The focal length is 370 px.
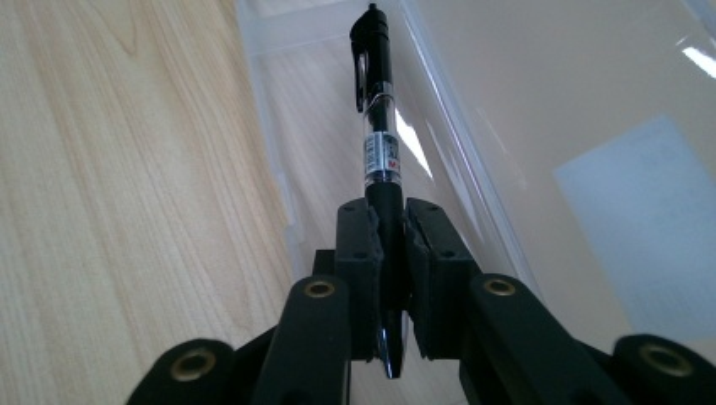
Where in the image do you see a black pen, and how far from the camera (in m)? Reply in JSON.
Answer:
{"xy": [377, 127], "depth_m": 0.112}

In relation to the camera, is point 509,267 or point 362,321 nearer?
point 362,321

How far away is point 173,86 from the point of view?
0.170 m

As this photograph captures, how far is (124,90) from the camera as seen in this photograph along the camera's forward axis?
16.9cm

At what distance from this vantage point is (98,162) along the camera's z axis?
15.6 centimetres

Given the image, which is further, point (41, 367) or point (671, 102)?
point (671, 102)

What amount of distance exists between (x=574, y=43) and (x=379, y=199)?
154 mm

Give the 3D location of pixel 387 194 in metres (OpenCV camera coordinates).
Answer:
(0.008, -0.002, 0.097)

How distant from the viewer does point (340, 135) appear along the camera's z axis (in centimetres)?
16.2

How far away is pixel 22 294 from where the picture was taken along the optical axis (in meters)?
0.138

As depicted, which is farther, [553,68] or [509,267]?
[553,68]

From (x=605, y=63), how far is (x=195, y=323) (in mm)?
217

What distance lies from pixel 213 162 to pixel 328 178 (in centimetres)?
5.0

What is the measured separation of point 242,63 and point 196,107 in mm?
31

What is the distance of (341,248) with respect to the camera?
0.255 ft

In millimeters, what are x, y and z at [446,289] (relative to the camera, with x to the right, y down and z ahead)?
(18, 18, 74)

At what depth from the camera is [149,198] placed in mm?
151

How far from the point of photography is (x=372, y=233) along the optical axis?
0.284 feet
